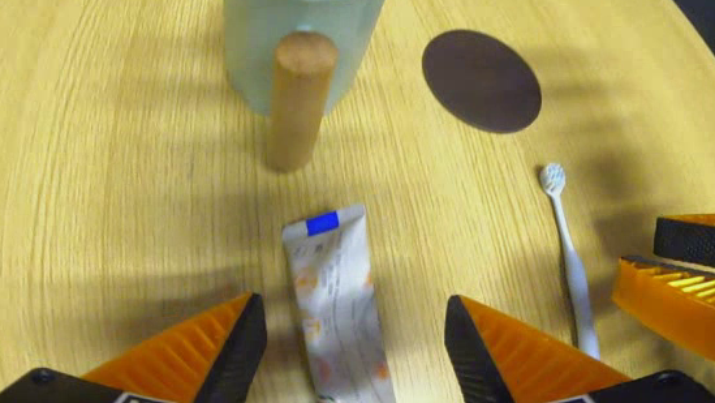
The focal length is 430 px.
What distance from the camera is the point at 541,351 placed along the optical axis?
10.8 centimetres

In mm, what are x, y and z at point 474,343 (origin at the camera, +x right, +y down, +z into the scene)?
(36, 51, 119)

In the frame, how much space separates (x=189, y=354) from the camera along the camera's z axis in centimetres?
10.8

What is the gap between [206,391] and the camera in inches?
3.56

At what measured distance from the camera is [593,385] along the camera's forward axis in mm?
85

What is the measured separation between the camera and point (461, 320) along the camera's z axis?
140 mm

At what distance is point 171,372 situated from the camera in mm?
97

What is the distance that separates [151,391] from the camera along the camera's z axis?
86 millimetres

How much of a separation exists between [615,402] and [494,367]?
3.9cm

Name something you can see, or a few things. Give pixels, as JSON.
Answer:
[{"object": "toothpaste", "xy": [348, 350]}, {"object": "cup", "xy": [305, 5]}, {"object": "dark round coaster", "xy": [481, 81]}]

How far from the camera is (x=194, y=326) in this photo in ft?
0.411

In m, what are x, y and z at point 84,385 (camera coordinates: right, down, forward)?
(-0.063, 0.054, 0.075)
